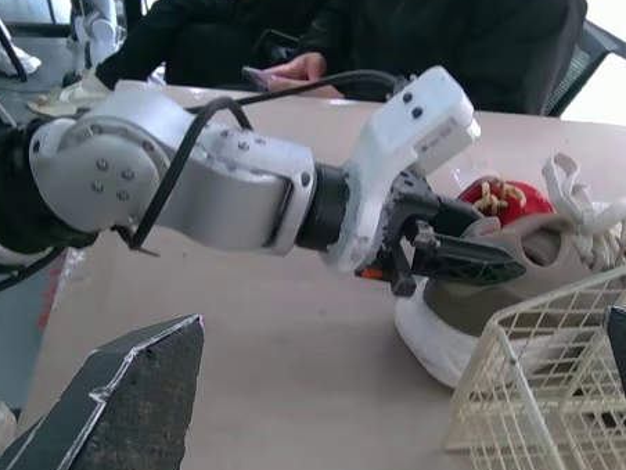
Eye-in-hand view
[request] What is the distance between the camera and the spot at (x=352, y=167)?
[reply] 30 centimetres
[request] farther from camera: the spot at (x=340, y=11) than the spot at (x=252, y=390)? Yes or no?
[reply] Yes
[request] More than 70 centimetres between the camera and the spot at (x=303, y=344)? Yes or no?
[reply] No
[request] Need the closer of the spot at (x=464, y=27) and the spot at (x=463, y=365) to the camera.
[reply] The spot at (x=463, y=365)
[request] Using depth, how far is the spot at (x=352, y=167) from the spot at (x=177, y=343)?
[reply] 22 centimetres
[request] distance the spot at (x=252, y=390) and the spot at (x=303, y=344)
[reply] 5 centimetres
[request] depth from camera for the spot at (x=177, y=343)
[reply] 9 centimetres
